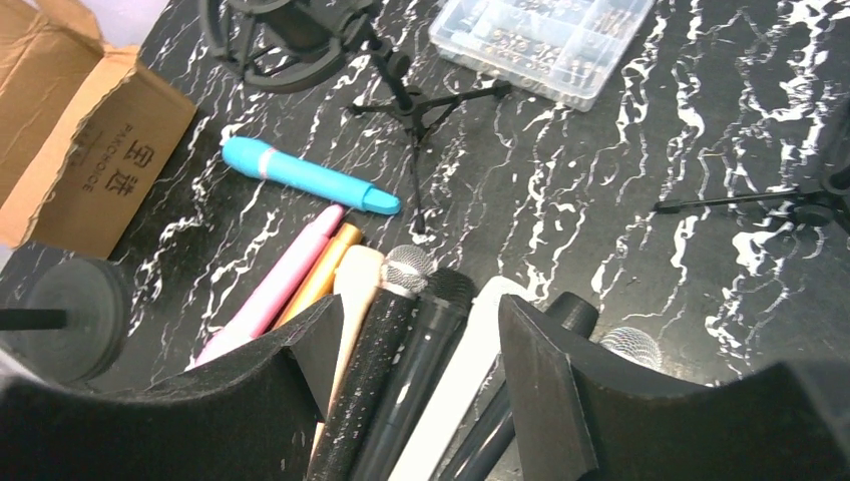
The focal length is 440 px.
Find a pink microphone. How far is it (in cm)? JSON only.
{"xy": [252, 320], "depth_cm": 45.3}
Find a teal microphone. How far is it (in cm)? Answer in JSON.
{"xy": [249, 154], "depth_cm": 50.7}
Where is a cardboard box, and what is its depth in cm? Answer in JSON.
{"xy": [86, 109], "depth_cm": 44.0}
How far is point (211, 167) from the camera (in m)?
0.573
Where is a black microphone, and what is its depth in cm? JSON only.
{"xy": [447, 296], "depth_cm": 39.3}
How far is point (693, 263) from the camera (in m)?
0.390
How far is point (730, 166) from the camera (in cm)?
40.5
